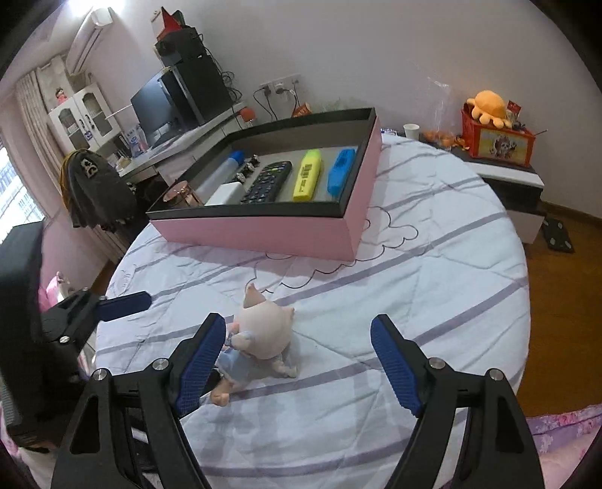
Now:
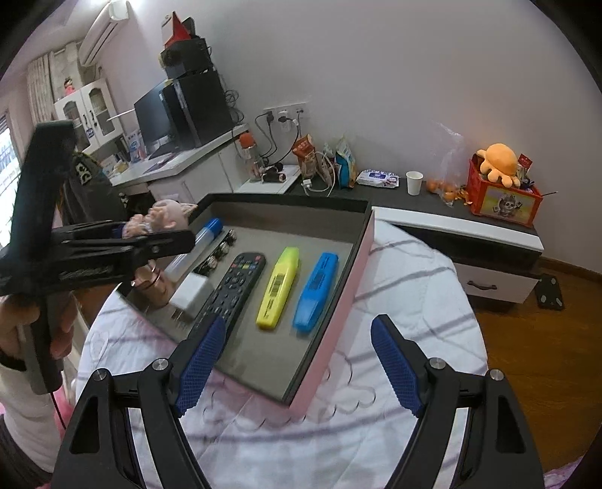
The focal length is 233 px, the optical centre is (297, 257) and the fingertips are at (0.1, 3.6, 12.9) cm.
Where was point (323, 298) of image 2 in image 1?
[349, 168]
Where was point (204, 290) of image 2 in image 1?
[238, 190]
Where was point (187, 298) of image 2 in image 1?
[222, 198]
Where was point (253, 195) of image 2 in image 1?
[268, 125]
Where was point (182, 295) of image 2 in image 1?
[216, 198]
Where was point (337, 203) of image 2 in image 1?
[343, 115]
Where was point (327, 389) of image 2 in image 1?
[370, 234]
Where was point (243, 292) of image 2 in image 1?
[276, 183]
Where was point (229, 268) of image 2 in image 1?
[259, 174]
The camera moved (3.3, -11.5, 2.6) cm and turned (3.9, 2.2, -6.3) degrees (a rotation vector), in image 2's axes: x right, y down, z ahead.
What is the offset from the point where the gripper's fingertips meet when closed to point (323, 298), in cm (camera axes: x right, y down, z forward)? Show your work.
In image 1: (349, 168)
Lens distortion: small
Corrected for the turn = (349, 168) rotated by (-3.9, -2.2, 6.3) degrees = (347, 192)
Parallax in y = 192 - 298 = -106 px
Pixels from centre = 192 - 257 = -65 px
Depth = (focal length * move down - pixels from centre * move ahead) / parallax = (233 * (-11.5) - (-65) * 2.6) / (-106) = (-2679.5 - (-169)) / (-106) = -2510.5 / (-106) = 23.7 cm
Right of the camera = (x - centre x) * depth / focal length = (323 - 297) * 23.7 / 233 = 2.6 cm
Down from the camera = (y - centre y) * depth / focal length = (298 - 257) * 23.7 / 233 = 4.2 cm
From the fingertips = (right, down, depth) - fingertips = (2.6, 4.2, 23.7) - (0.1, 3.6, 12.9) = (2.5, 0.6, 10.8) cm
If I closed now, would that point be between the fingertips? no
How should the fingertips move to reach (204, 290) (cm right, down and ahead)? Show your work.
In image 1: (238, 190)
Lens distortion: too large to triangulate
Depth ≈ 26.6 cm
Right of the camera ≈ -11.4 cm
Down from the camera ≈ 4.0 cm
From the fingertips = (right, down, depth) - fingertips = (-11.4, 4.0, 26.6) - (0.1, 3.6, 12.9) = (-11.5, 0.4, 13.7) cm
If I closed now, would that point be between the fingertips? no
